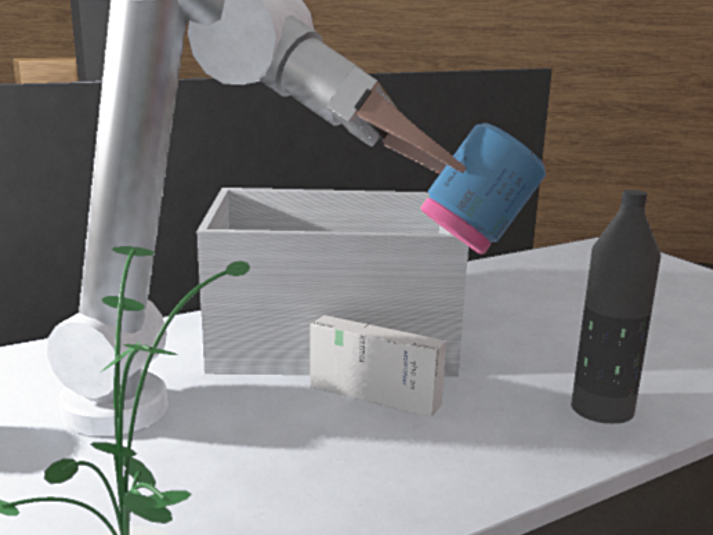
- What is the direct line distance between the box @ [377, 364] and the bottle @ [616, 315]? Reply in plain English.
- The bottle @ [616, 315] lies at a distance from the box @ [377, 364] of about 32.3 cm.
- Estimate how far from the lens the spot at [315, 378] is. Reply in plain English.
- The distance between the lens and the spot at [315, 378] is 116.9 cm.
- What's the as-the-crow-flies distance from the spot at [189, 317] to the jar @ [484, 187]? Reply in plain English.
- The actual distance between the spot at [189, 317] and the jar @ [484, 187] is close to 76.3 cm.
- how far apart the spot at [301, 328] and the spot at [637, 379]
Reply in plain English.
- The distance from the spot at [301, 328] to the spot at [637, 379] is 47.5 cm.
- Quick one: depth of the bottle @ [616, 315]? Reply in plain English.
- From the lens, the bottle @ [616, 315] is about 104.5 cm away.
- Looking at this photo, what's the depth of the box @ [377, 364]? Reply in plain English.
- Seen from the camera, the box @ [377, 364] lies at a depth of 111.5 cm.
